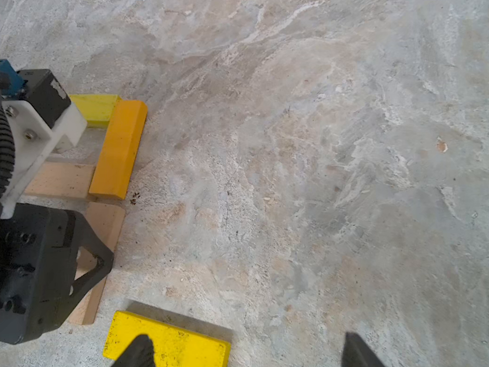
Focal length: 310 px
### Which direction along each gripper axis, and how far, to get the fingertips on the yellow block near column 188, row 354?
Left: 1.5 inches; down: 4.8 inches; forward: 3.2 inches

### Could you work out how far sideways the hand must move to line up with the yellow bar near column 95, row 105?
Left: 6.1 inches

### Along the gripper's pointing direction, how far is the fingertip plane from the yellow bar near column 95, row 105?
10.0 inches

